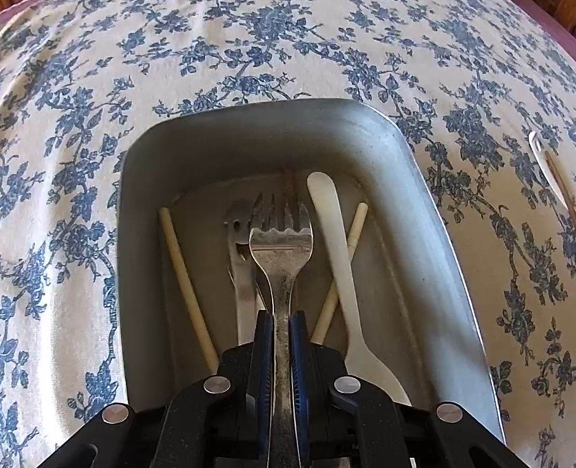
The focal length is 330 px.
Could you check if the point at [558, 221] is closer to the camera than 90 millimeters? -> No.
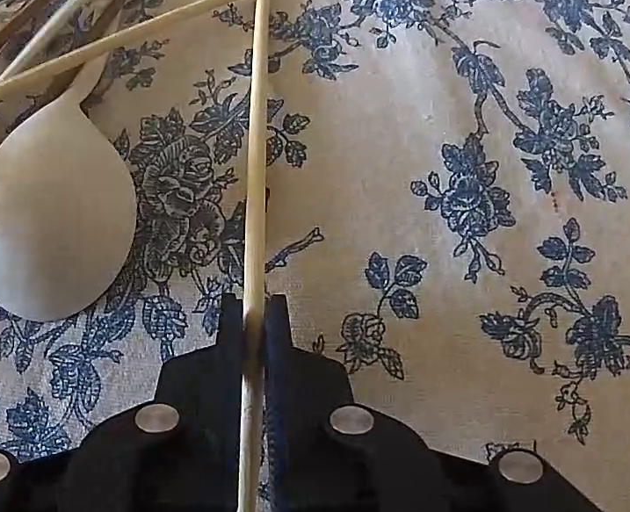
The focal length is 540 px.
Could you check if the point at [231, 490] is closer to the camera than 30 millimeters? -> No.
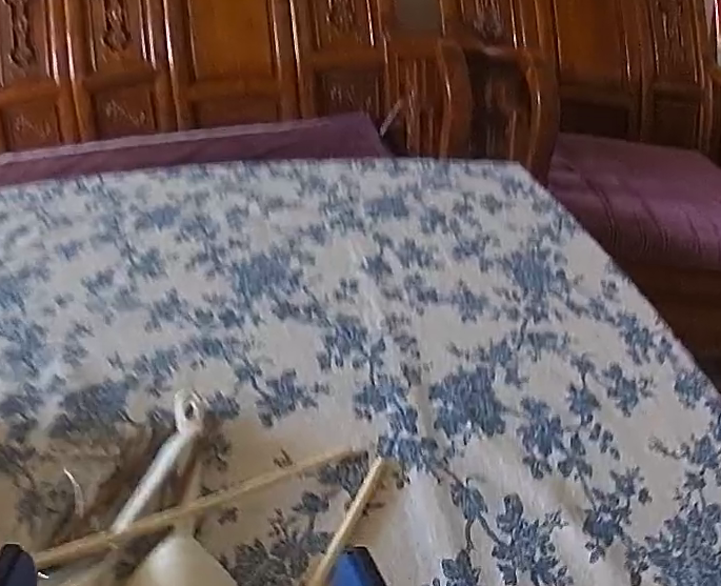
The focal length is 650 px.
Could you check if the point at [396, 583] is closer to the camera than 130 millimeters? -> No.
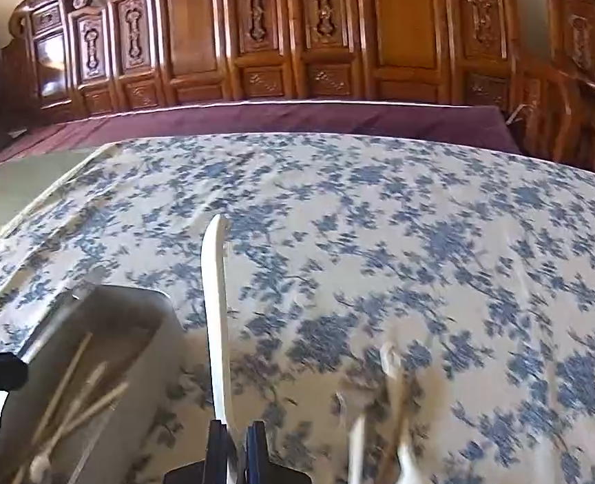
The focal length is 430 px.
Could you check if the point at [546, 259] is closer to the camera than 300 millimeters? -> No.
